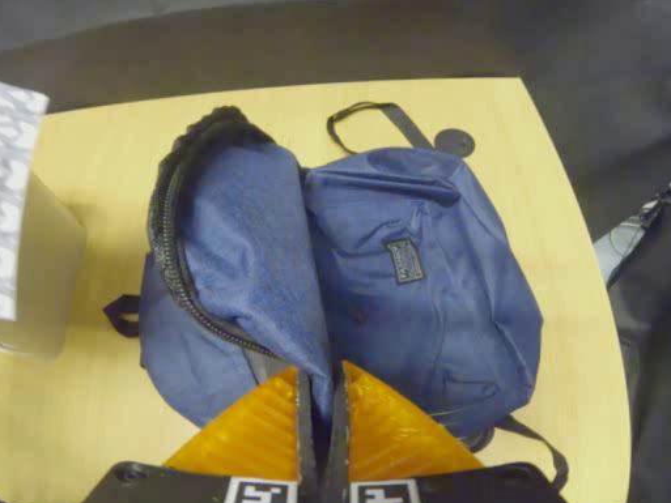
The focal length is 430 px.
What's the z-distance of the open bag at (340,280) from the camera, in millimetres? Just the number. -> 414
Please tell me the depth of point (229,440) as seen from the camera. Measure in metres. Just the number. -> 0.099
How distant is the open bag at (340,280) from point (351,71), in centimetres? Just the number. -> 39.4
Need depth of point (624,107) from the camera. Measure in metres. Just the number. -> 0.581
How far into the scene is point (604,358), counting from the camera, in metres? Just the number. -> 0.393
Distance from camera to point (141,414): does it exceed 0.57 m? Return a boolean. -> False
